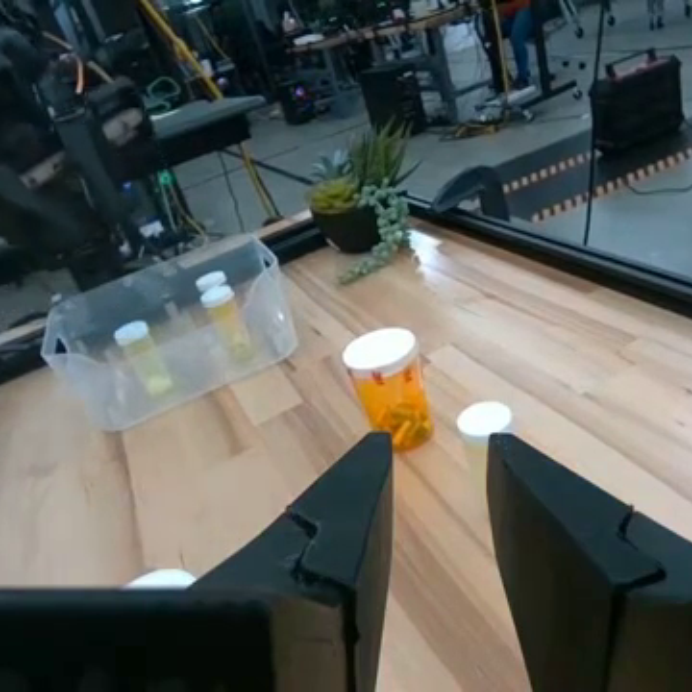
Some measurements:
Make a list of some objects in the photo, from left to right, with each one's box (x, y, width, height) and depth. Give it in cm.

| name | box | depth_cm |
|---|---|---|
| green potted plant | [308, 150, 73, 104] | 69.3 |
| green potted plant | [317, 125, 100, 158] | 68.7 |
| orange pill bottle | [342, 329, 92, 123] | 36.5 |

